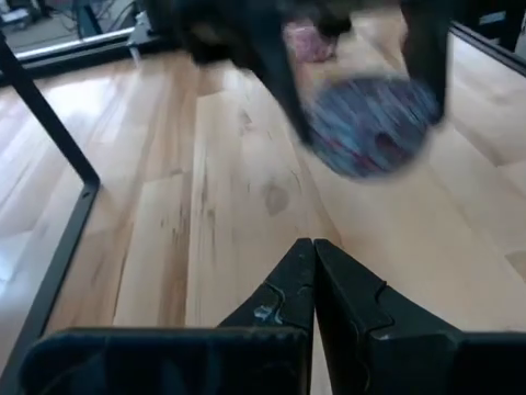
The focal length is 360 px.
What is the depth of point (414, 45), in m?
0.201
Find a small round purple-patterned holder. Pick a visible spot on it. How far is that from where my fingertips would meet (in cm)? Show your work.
Where the fingertips would meet: at (313, 264), depth ≈ 11.0 cm
Small round purple-patterned holder: at (372, 113), depth ≈ 17.7 cm
Forward = object depth - fingertip depth = 17.7 - 11.0 = 6.7 cm
Right of the fingertips ≈ 3.5 cm
Down from the fingertips ≈ -6.3 cm
Total distance = sqrt(forward^2 + right^2 + down^2) = sqrt(6.7^2 + 3.5^2 + (-6.3)^2) = 9.8 cm
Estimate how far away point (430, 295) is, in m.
0.188
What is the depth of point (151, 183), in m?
0.304
